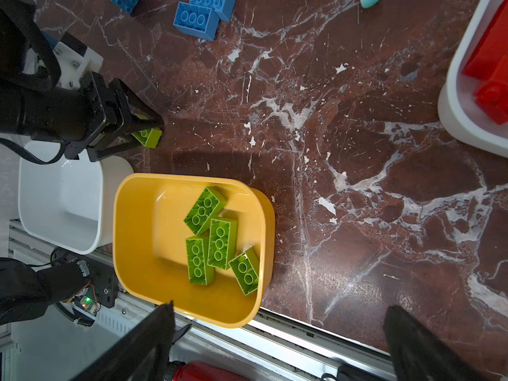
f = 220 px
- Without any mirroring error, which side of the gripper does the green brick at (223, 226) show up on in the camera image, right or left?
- left
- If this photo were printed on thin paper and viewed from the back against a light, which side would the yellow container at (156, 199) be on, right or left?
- right
